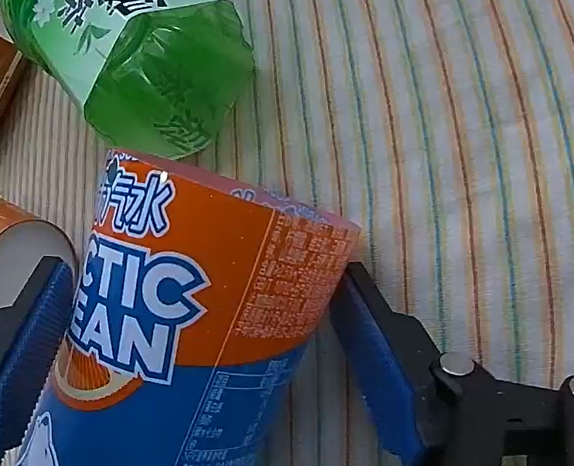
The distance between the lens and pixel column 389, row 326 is 9.7 cm.
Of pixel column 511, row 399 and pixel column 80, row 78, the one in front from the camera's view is pixel column 511, row 399.
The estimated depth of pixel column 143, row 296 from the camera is 8.8 cm.
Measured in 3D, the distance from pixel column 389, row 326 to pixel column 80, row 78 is 10.2 cm.
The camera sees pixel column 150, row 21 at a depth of 11.5 cm.
